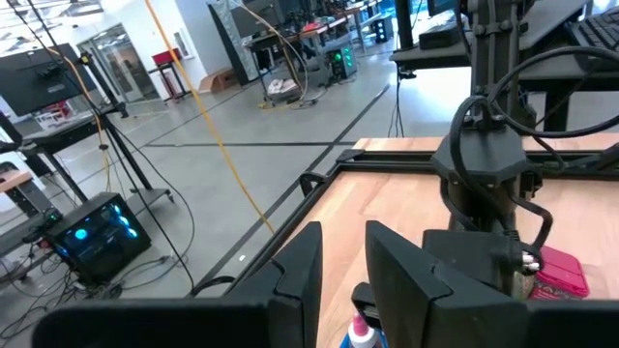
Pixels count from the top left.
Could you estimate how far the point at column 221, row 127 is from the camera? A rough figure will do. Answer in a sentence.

Seen from the camera, the point at column 221, row 127 lies at a depth of 4.68 m.

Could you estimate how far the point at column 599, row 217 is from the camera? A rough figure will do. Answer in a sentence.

Seen from the camera, the point at column 599, row 217 lies at a depth of 0.47 m.

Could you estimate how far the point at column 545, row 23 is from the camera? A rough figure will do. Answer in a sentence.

Seen from the camera, the point at column 545, row 23 lies at a depth of 0.93 m.

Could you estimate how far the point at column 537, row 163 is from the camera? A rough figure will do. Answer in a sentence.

Seen from the camera, the point at column 537, row 163 lies at a depth of 0.59 m.

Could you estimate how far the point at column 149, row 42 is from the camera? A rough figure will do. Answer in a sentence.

Seen from the camera, the point at column 149, row 42 lies at a depth of 5.86 m.

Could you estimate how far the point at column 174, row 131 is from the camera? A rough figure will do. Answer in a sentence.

Seen from the camera, the point at column 174, row 131 lies at a depth of 5.13 m.

